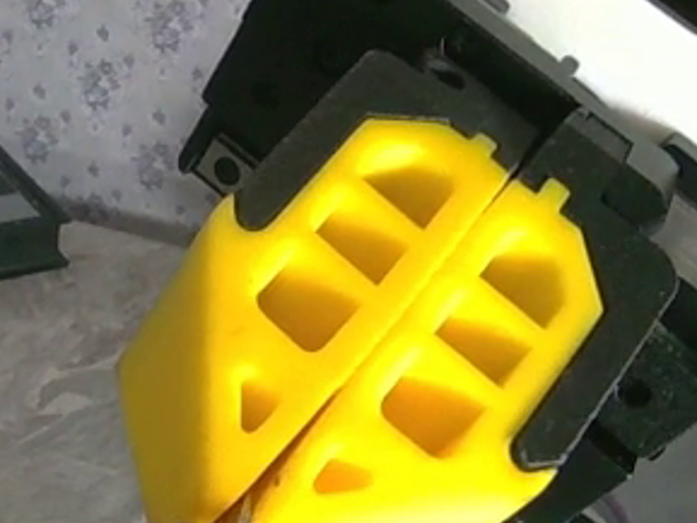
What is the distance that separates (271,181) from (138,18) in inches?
28.54

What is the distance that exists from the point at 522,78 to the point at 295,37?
3.7cm

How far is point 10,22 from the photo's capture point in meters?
0.808

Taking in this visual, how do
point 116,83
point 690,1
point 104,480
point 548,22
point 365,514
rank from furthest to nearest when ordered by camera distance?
point 116,83 > point 104,480 > point 548,22 > point 690,1 > point 365,514

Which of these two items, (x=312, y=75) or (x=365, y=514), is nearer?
(x=365, y=514)

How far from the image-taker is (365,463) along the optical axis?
0.106 m

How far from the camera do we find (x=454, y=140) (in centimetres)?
13.0

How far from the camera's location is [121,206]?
87.3 centimetres

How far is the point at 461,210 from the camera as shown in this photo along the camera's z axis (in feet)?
0.406

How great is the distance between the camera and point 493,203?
127 mm

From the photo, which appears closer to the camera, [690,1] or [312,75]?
[690,1]

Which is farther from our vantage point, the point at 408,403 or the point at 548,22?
the point at 548,22

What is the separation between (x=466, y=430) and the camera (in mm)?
112

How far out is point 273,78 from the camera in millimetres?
163

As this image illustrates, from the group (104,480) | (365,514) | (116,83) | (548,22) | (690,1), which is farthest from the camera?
(116,83)

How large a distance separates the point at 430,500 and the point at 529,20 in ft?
0.280

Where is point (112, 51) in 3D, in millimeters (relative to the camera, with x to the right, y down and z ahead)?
(-206, -184, 808)

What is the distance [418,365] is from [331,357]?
1.1 cm

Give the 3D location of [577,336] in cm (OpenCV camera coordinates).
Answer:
(2.8, 0.9, 12.2)

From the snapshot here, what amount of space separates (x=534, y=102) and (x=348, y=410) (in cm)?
6.3

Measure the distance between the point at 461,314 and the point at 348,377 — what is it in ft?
0.061

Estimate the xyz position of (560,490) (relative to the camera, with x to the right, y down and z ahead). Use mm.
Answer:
(37, 41, 176)

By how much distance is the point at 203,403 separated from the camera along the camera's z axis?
0.337 feet
